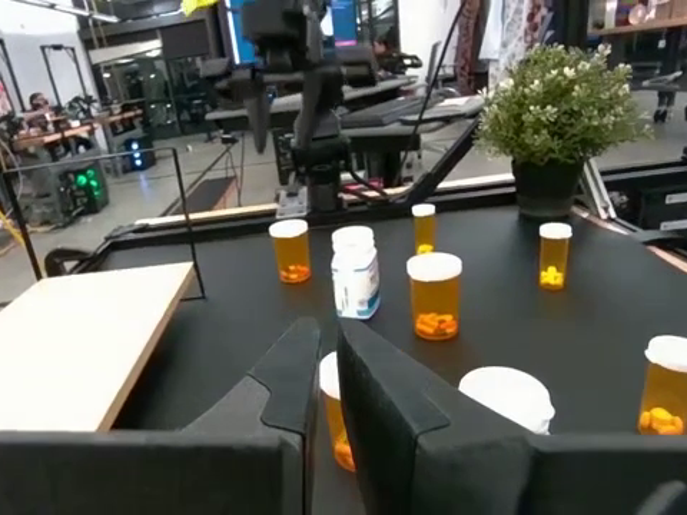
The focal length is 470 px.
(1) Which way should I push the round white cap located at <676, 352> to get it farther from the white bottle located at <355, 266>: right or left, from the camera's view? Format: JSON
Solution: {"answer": "right"}
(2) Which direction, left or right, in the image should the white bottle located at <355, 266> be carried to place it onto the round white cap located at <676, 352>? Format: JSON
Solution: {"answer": "right"}
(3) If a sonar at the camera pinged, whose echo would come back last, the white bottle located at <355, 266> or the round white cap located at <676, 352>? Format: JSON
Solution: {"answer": "the white bottle"}
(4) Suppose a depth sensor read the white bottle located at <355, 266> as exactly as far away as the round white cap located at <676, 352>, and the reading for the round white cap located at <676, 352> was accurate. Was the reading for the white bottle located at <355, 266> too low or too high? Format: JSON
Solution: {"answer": "too low"}
